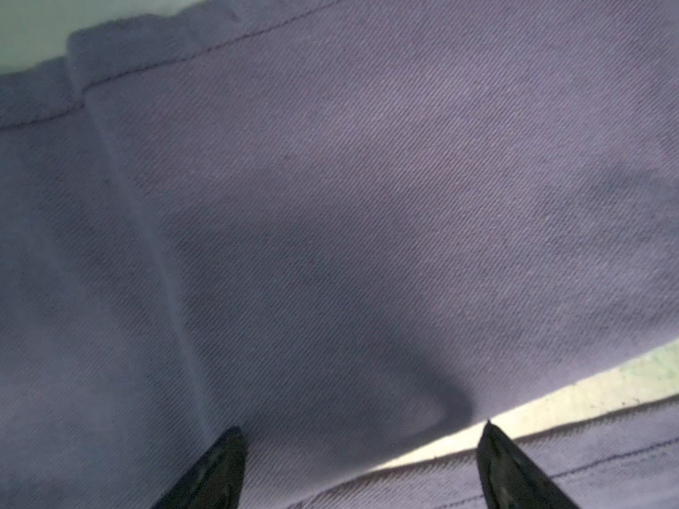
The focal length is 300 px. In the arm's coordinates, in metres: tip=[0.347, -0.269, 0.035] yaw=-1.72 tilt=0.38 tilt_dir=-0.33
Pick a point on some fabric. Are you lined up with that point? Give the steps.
Fabric: at (337, 208)
Where the gripper would land: (354, 403)
Error right in the picture ≈ -0.006 m
Error up in the picture ≈ 0.068 m
Picture right, in the arm's axes = (cos(yaw), sin(yaw)) = (cos(-1.72), sin(-1.72)) = (-0.149, -0.989)
Picture up, in the arm's axes = (-sin(yaw), cos(yaw)) = (0.989, -0.149)
Move = error right × picture right + error up × picture up = -0.006 × (-0.149, -0.989) + 0.068 × (0.989, -0.149) = (0.068, -0.004) m
New position = tip + move = (0.347, -0.269) + (0.068, -0.004) = (0.415, -0.273) m
Length of the move = √(0.068² + (-0.004)²) = 0.068 m
Lined up (within 0.02 m)? 0.068 ≥ 0.02, so no
